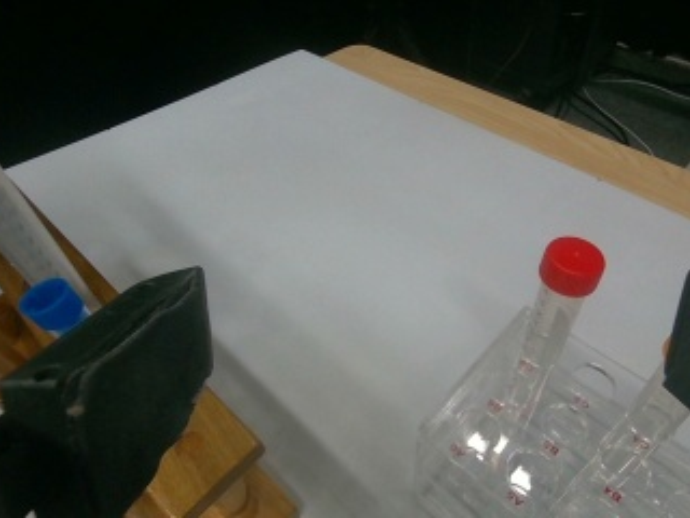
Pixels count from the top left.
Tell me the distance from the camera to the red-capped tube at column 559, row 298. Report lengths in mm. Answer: 162 mm
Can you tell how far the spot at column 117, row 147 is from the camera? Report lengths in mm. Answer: 469 mm
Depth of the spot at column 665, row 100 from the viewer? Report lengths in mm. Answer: 1626 mm
